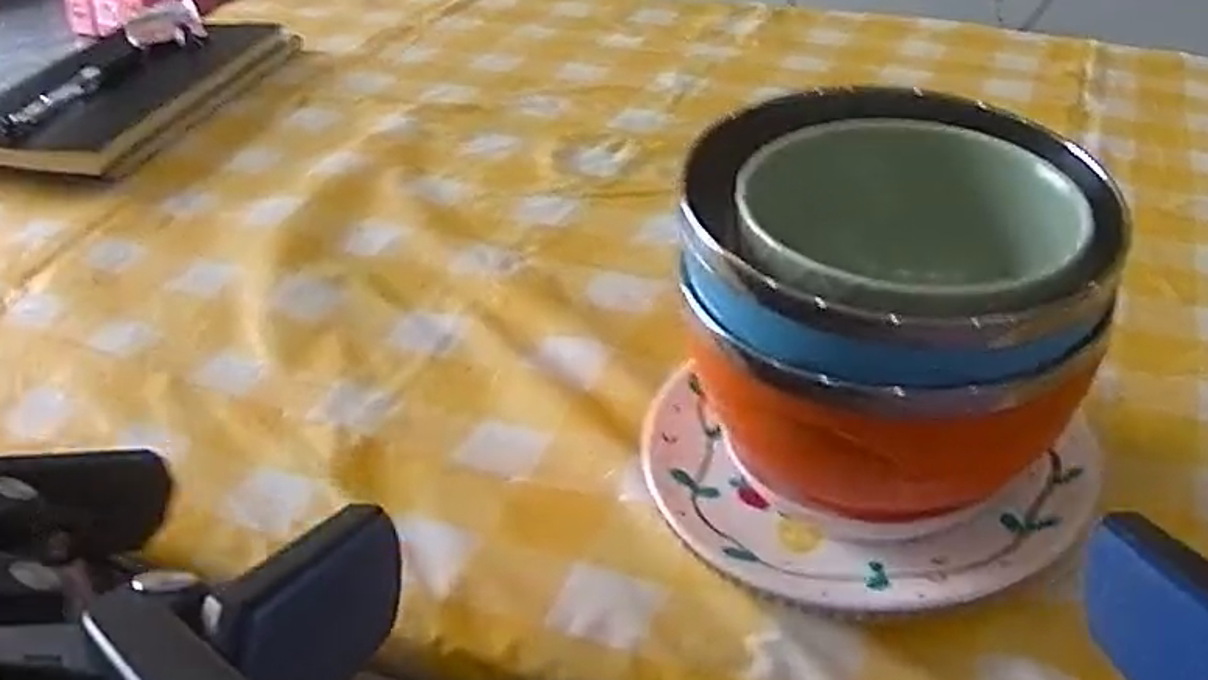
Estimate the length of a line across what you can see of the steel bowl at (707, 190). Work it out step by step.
Real span: about 12.0 cm
Opposite edges: (680, 196), (1130, 237)
Span in the image = sqrt((1130 - 680)^2 + (237 - 196)^2) = 452 px
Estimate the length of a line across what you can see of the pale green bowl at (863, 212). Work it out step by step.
Real span: about 9.6 cm
Opposite edges: (735, 205), (1091, 228)
Span in the image = sqrt((1091 - 735)^2 + (228 - 205)^2) = 357 px
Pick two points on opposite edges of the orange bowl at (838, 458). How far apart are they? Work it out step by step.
Real span: about 9.3 cm
Opposite edges: (721, 422), (1065, 427)
Span in the image = sqrt((1065 - 721)^2 + (427 - 422)^2) = 344 px
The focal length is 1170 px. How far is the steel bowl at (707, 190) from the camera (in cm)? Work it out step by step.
Distance from the camera = focal length * real span / span in the image = 1170 * 12.0 / 452 = 31.1 cm
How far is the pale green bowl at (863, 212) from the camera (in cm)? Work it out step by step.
Distance from the camera = focal length * real span / span in the image = 1170 * 9.6 / 357 = 31.5 cm
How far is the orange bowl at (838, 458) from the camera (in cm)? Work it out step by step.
Distance from the camera = focal length * real span / span in the image = 1170 * 9.3 / 344 = 31.6 cm
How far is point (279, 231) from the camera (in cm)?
51.7
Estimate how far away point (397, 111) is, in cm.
64.4
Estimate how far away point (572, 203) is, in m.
0.55
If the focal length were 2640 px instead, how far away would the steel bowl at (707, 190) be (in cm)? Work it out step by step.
Distance from the camera = focal length * real span / span in the image = 2640 * 12.0 / 452 = 70.1 cm
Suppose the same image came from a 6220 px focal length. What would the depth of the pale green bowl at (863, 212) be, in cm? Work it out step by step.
Distance from the camera = focal length * real span / span in the image = 6220 * 9.6 / 357 = 167.3 cm
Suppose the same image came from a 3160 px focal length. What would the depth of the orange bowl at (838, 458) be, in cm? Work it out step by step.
Distance from the camera = focal length * real span / span in the image = 3160 * 9.3 / 344 = 85.4 cm
